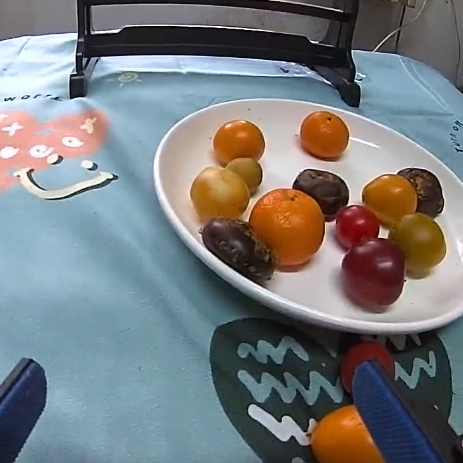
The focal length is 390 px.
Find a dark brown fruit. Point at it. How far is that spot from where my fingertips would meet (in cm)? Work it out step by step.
Where the fingertips would meet: at (197, 352), depth ≈ 13.1 cm
Dark brown fruit: at (228, 239), depth ≈ 19.3 cm
Forward = object depth - fingertip depth = 19.3 - 13.1 = 6.2 cm
Right of the fingertips ≈ 1.5 cm
Down from the fingertips ≈ -4.0 cm
Total distance = √(forward² + right² + down²) = √(6.2² + 1.5² + (-4.0)²) = 7.5 cm
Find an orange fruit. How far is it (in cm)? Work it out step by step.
Location: (288, 218)
Edge pixels: (267, 192), (313, 254)
Size in pixels = √((313 - 267)² + (254 - 192)²) = 77 px
Physical size ≈ 4.5 cm
Distance from the camera = focal length × physical size / size in pixels = 390 × 4.5 / 77 = 22.8 cm
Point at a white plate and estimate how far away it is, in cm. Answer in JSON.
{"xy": [309, 293], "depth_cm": 22.1}
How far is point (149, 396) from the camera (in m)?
0.178
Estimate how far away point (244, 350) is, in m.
0.194
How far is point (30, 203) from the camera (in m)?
0.264
